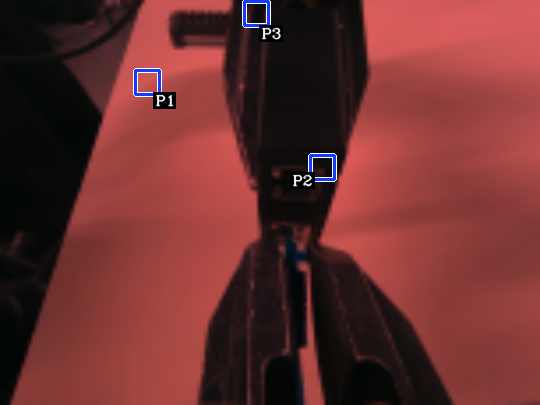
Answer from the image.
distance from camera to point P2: 7.6 cm
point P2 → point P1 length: 31.9 cm
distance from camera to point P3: 11.2 cm
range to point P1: 35.0 cm
